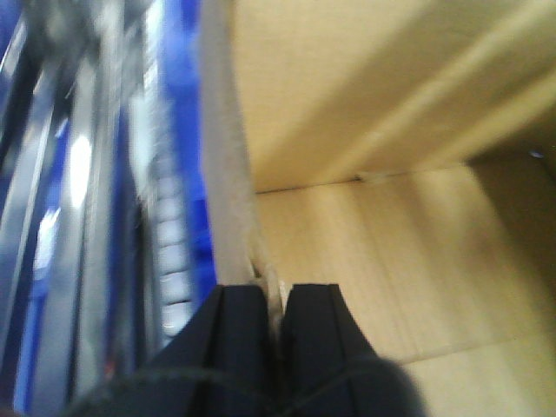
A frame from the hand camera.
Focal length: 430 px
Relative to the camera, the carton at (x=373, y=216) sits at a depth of thirty-six centimetres.
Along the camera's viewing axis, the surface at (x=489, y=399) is thirty centimetres out.
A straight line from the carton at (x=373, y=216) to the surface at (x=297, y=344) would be twenty-nine centimetres long.
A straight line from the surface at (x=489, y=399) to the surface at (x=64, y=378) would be thirty-two centimetres long.
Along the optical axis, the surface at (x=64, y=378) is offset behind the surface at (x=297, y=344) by twenty-six centimetres.
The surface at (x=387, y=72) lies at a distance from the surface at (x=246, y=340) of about twenty-one centimetres.
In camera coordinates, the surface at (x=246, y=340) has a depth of eight centimetres.
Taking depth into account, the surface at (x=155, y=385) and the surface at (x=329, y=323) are four centimetres apart.
